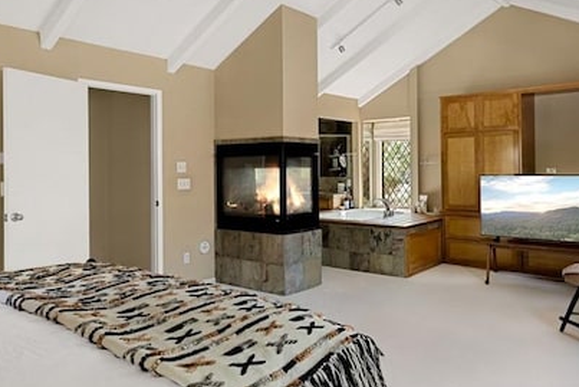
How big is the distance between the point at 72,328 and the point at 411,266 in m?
4.26

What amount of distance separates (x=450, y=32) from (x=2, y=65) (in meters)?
4.97

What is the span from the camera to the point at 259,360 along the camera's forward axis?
1329 millimetres

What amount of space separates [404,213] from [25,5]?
4.73m

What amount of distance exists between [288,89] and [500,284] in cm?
298

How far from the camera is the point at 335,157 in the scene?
6.94 meters

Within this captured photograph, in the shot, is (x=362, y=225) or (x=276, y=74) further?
(x=362, y=225)

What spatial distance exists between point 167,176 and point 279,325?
3.41 m

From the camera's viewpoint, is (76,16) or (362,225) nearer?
(76,16)

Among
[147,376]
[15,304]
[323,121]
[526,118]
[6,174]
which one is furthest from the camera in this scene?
[323,121]

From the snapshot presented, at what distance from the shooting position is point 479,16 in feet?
18.7

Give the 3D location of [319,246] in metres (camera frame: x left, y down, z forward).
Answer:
(-0.33, 0.56, 4.96)

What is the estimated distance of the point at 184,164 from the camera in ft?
15.8

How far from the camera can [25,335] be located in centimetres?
151

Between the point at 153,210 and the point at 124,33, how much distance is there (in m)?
1.68

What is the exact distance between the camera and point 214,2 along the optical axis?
412cm

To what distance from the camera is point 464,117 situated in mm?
5482

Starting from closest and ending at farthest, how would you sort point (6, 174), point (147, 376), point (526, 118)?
1. point (147, 376)
2. point (6, 174)
3. point (526, 118)

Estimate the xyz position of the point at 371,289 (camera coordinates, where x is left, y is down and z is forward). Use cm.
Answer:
(-83, 96, 469)

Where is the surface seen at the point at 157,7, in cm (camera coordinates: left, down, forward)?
(113, -159, 397)

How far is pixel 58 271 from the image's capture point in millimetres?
2361

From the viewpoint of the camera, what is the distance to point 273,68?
4529 millimetres

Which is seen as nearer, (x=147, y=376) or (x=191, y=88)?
(x=147, y=376)
